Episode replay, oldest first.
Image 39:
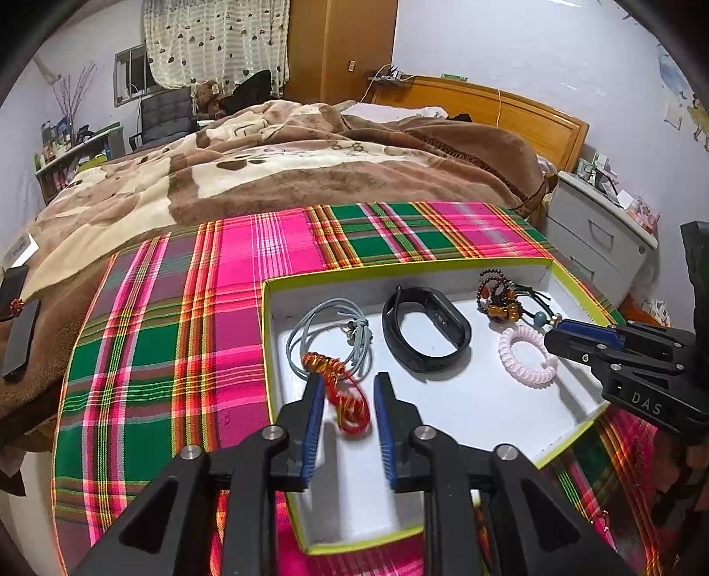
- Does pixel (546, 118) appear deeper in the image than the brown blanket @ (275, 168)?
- Yes
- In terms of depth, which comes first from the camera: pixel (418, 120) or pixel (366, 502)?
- Pixel (366, 502)
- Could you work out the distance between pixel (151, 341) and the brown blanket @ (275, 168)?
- 52.9 centimetres
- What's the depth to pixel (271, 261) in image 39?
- 23.4 centimetres
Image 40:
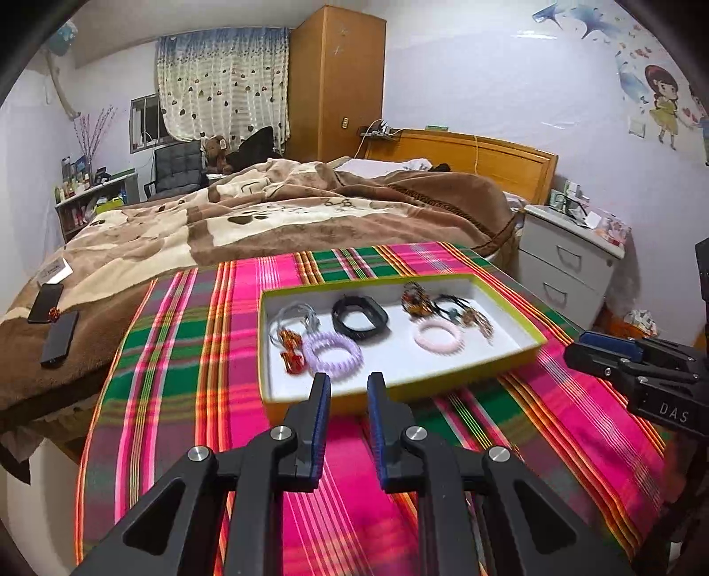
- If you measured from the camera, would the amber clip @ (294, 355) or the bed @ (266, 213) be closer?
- The amber clip
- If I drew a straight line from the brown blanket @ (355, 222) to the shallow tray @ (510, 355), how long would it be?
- 65.3 centimetres
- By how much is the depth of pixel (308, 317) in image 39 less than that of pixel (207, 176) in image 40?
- 168.4 centimetres
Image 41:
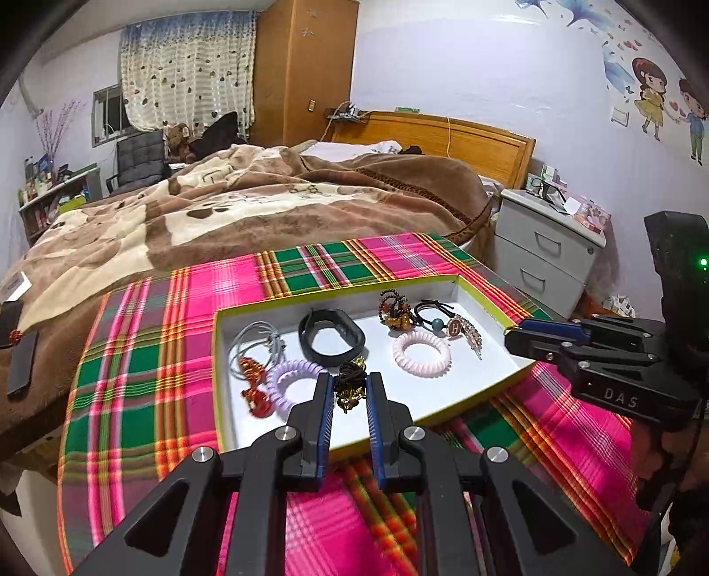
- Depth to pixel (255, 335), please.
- 25.0 centimetres
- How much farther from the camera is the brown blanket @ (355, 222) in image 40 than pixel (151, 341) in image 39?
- 62.2 centimetres
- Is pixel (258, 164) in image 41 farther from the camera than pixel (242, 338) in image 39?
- Yes
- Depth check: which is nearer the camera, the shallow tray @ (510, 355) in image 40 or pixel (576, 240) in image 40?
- The shallow tray @ (510, 355) in image 40
